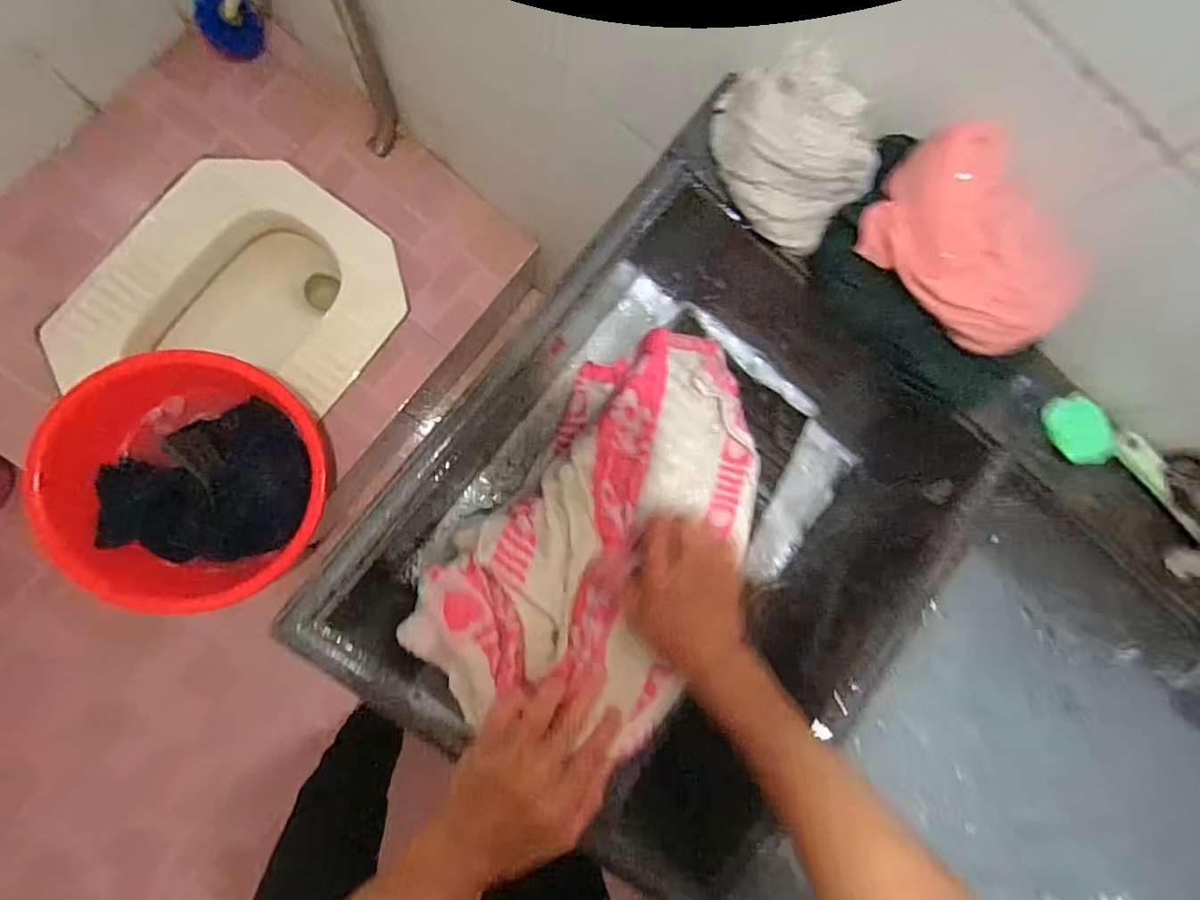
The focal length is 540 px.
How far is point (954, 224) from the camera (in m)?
0.339
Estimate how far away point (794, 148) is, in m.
0.363
